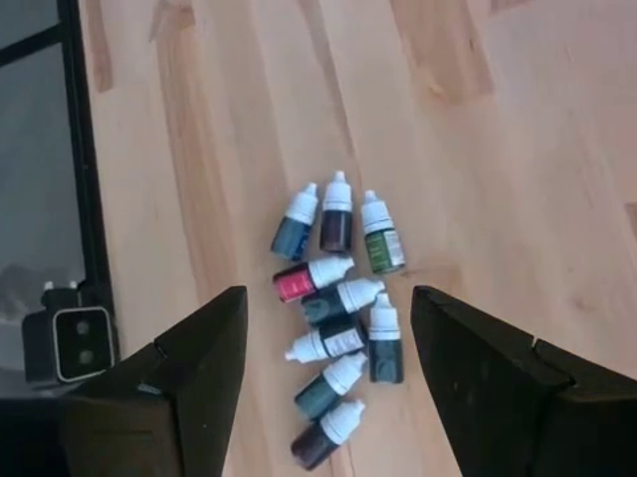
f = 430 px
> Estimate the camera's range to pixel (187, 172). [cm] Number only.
29.3
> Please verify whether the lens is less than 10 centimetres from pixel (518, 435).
Yes.
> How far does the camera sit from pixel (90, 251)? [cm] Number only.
30.3
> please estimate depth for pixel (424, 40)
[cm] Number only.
26.5
